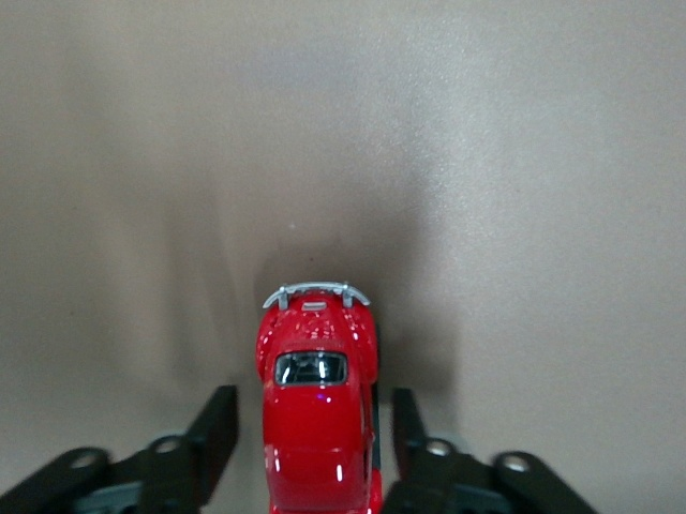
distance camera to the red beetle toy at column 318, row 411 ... 13.1 centimeters
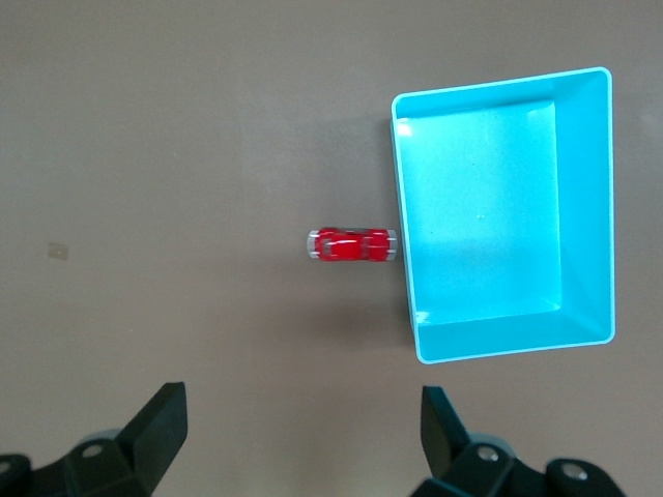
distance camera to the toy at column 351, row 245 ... 53.1 centimeters
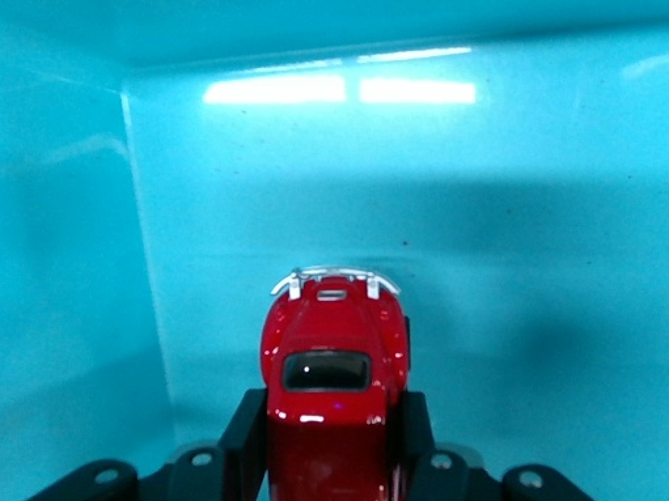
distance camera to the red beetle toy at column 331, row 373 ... 13.8 centimeters
